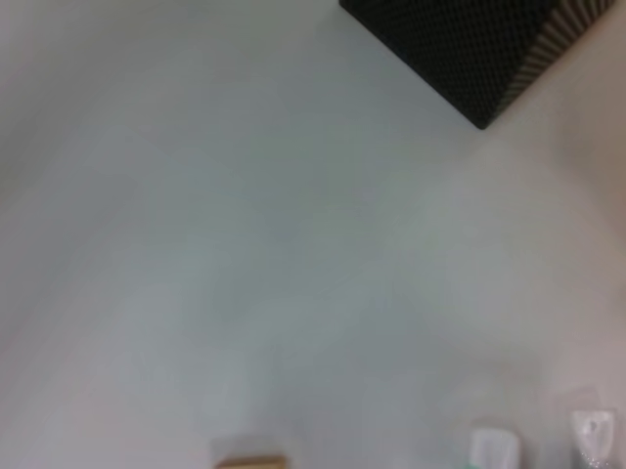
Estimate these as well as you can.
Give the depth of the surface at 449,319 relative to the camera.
19.7 cm or so.
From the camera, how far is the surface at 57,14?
Estimated at 22.7 cm.
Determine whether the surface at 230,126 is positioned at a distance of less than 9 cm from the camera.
no
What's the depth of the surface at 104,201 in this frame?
Depth: 21.4 cm.
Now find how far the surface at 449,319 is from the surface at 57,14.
It's about 18.4 cm.
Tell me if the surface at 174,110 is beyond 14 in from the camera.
no
